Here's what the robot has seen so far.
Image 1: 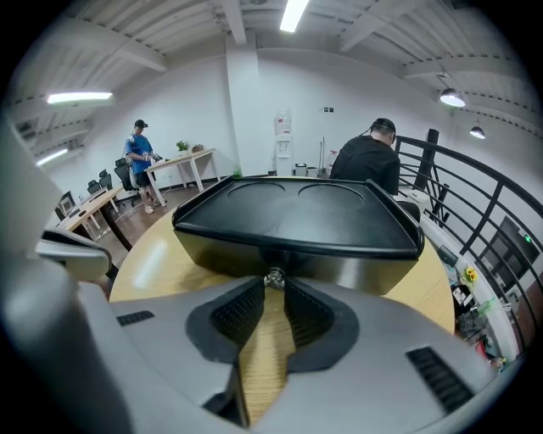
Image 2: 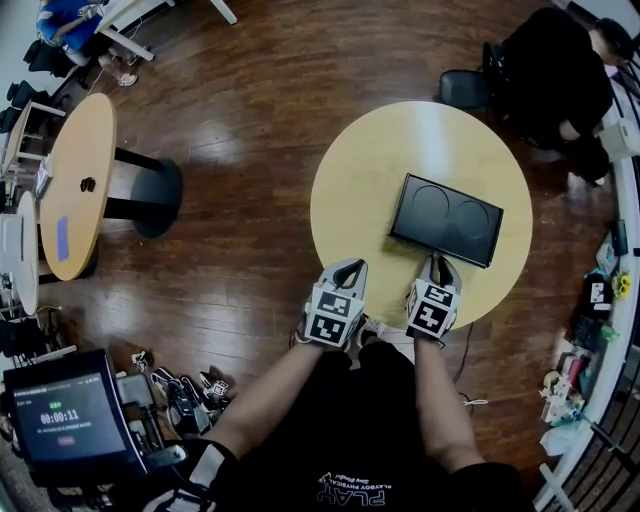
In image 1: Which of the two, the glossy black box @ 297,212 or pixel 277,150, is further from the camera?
pixel 277,150

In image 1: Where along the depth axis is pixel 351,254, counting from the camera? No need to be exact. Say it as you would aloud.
nine centimetres

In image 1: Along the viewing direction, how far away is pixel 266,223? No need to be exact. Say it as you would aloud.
eleven centimetres

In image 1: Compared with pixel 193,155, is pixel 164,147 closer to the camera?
nope

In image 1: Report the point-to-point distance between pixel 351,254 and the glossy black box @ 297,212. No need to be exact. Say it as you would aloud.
six centimetres

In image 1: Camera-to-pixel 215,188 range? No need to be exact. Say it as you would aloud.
fifteen centimetres

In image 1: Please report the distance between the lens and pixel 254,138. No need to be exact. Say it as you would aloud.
two hundred twenty-two centimetres

